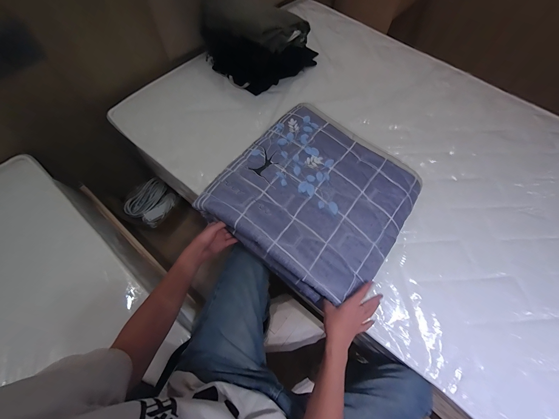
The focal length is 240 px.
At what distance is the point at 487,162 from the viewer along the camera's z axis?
78.3 centimetres

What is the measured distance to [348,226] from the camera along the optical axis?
0.58 metres

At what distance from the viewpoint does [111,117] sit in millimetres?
824

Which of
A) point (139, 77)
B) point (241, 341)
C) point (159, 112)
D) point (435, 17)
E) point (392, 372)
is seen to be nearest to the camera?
point (241, 341)

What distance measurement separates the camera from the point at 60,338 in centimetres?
55.6

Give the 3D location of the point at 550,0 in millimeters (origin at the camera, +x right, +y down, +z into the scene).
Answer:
(1280, -989, 1141)

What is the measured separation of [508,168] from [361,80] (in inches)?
23.64

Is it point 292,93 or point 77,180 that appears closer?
point 292,93

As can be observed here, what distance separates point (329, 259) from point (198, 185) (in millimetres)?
455

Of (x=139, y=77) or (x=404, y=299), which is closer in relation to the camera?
(x=404, y=299)

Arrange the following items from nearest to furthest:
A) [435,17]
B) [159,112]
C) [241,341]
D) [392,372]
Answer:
[241,341], [392,372], [159,112], [435,17]

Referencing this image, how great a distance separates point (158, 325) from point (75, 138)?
2.993 feet

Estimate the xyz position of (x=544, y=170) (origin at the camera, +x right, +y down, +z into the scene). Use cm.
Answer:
(86.6, -12.9, 78.8)

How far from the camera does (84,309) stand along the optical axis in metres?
0.59

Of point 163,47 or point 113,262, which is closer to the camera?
point 113,262

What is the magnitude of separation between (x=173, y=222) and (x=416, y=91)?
119.3cm

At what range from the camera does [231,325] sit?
0.53m

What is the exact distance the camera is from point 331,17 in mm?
1169

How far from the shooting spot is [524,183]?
2.425ft

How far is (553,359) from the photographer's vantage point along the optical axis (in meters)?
0.58

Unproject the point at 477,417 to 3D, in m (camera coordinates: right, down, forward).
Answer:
(0.446, 0.470, 0.544)

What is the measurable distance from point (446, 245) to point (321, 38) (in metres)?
0.99

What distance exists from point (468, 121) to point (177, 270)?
3.451 feet
